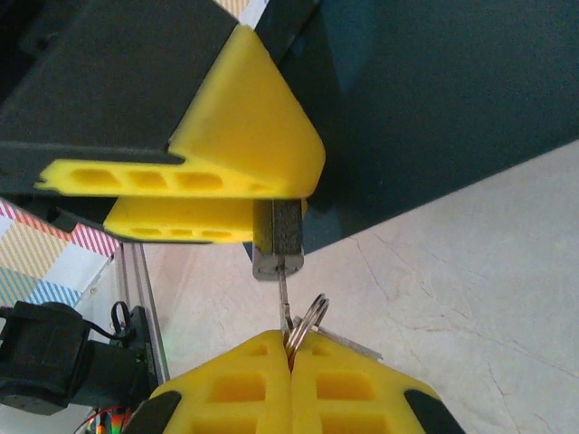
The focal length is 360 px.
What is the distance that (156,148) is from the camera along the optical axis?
0.067m

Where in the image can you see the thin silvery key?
[282,291]

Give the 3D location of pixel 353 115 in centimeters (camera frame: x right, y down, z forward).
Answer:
(2.0, -3.0, 10.4)

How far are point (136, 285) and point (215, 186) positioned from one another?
503 millimetres

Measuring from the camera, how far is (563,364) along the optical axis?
0.168 m

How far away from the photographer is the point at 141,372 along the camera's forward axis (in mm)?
384

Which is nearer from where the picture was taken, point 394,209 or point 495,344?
point 394,209

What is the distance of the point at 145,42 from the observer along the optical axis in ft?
0.236

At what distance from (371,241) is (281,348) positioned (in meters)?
0.208

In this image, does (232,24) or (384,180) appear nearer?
(232,24)

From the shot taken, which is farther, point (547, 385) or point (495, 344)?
point (495, 344)

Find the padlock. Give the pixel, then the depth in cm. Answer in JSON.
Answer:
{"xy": [279, 237], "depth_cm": 9.0}

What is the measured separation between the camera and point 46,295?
639 mm

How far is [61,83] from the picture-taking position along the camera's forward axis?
68 mm

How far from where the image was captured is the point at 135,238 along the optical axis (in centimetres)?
12.4

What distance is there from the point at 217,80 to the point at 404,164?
51 millimetres

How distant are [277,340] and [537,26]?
0.269ft

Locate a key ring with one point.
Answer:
(308, 318)

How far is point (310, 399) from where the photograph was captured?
0.061 meters

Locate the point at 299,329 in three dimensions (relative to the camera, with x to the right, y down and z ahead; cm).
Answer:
(0.4, 2.7, 8.6)
